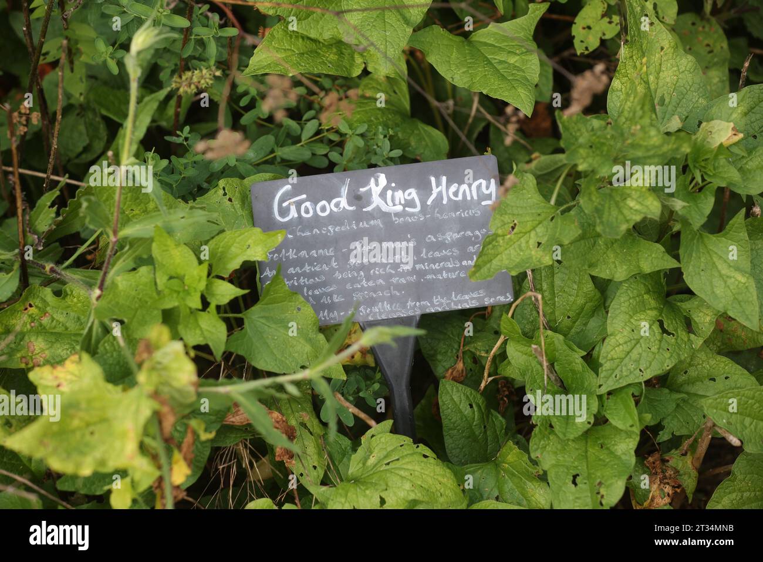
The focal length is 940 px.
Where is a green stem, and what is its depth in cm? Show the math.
Position in the image: (122, 161)
Edge pixels: (95, 300), (137, 69)
Apparent size = sqrt((137 - 95)^2 + (300 - 69)^2) = 235 px
True size: about 12.1 cm
Depth = focal length * true size / apparent size = 940 * 12.1 / 235 = 48.4 cm
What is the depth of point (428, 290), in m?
0.615
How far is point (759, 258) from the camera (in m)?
0.584
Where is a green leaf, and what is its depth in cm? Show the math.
Position in the image: (394, 477)
Edge pixels: (322, 488), (455, 478)
Apparent size = sqrt((455 - 322)^2 + (488 - 478)^2) = 133 px
True size: about 7.9 cm
Depth = focal length * true size / apparent size = 940 * 7.9 / 133 = 55.8 cm
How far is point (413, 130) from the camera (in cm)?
67.1
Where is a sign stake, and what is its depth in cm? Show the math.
Position in the image: (398, 372)
Edge pixels: (391, 318), (407, 436)
Apparent size = sqrt((407 - 391)^2 + (436 - 318)^2) = 119 px
True size: about 7.7 cm
Depth = focal length * true size / apparent size = 940 * 7.7 / 119 = 60.8 cm
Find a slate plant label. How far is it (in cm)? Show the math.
Position in the image: (384, 238)
Edge pixels: (258, 226), (489, 233)
Apparent size = sqrt((489 - 258)^2 + (233 - 226)^2) = 231 px
True size: about 15.2 cm
Depth = focal length * true size / apparent size = 940 * 15.2 / 231 = 61.9 cm
